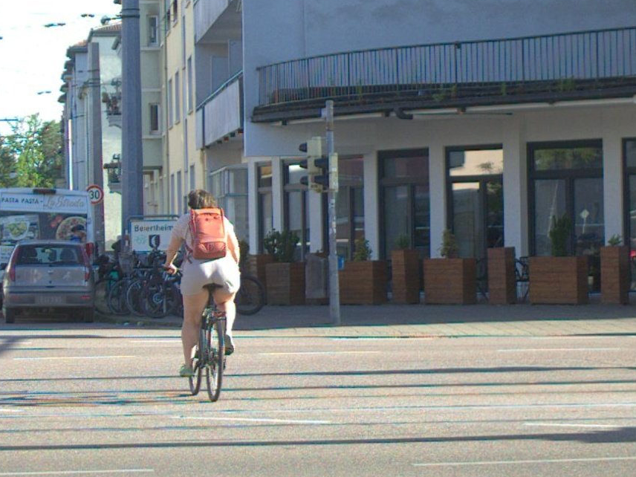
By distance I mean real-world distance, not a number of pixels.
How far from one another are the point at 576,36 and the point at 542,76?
110 cm

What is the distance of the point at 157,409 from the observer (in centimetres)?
2016

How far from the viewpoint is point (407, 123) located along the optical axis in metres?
52.0

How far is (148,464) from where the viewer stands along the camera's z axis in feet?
50.8

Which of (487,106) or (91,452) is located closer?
(91,452)

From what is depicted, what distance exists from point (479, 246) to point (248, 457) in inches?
1199

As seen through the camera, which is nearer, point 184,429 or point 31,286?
point 184,429

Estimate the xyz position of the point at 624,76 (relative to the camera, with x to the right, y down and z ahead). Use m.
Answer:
(6.29, -3.31, 52.82)

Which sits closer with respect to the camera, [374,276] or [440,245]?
[374,276]

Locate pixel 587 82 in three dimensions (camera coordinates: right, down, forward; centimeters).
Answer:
(464, -268, 4434)

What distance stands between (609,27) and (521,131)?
459 centimetres

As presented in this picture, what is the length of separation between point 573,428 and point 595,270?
87.7 ft

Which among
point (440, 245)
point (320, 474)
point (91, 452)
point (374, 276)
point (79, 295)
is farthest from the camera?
point (440, 245)

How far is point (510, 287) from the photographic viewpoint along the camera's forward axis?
49855 mm

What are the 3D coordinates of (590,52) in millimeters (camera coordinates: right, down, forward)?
(5588, -3795, 52742)

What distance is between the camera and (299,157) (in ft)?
184

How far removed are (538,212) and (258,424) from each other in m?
30.7

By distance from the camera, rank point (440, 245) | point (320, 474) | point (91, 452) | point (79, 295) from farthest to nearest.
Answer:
point (440, 245) > point (79, 295) > point (91, 452) > point (320, 474)

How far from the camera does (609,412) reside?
1928cm

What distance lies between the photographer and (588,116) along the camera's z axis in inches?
1897

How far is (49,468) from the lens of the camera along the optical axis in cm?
1542

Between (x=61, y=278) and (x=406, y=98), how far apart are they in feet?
25.2

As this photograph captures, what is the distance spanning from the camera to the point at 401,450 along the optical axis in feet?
53.8
